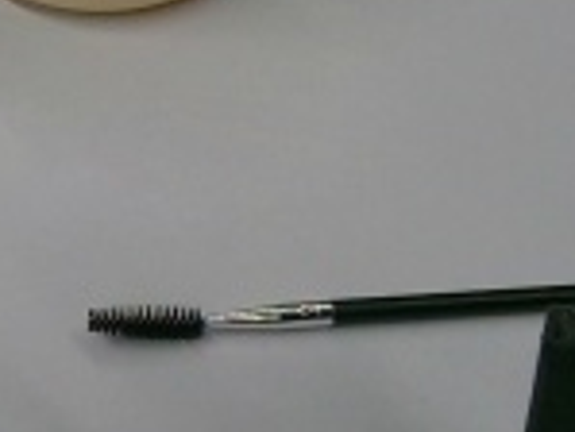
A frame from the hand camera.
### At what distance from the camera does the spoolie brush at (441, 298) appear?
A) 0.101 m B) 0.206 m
B

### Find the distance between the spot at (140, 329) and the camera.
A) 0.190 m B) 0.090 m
A

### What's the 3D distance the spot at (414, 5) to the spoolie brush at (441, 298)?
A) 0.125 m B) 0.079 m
A

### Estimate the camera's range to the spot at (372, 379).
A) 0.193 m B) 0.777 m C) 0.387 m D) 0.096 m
A

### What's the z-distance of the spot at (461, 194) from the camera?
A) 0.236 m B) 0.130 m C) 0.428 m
A

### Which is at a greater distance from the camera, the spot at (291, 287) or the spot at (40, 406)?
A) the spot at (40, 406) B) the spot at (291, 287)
B

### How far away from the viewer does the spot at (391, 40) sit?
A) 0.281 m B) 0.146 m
A

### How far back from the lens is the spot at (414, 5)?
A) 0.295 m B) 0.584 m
A

